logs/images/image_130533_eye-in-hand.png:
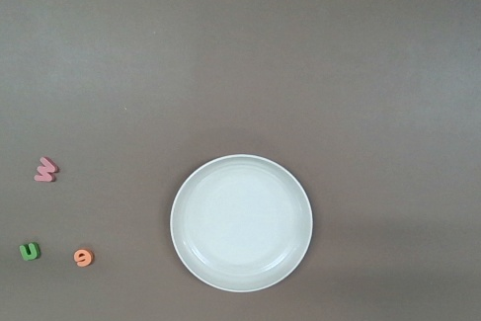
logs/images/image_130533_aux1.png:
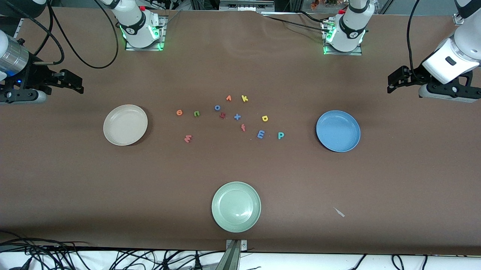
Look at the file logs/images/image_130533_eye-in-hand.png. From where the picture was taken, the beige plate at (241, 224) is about 21.8 in away.
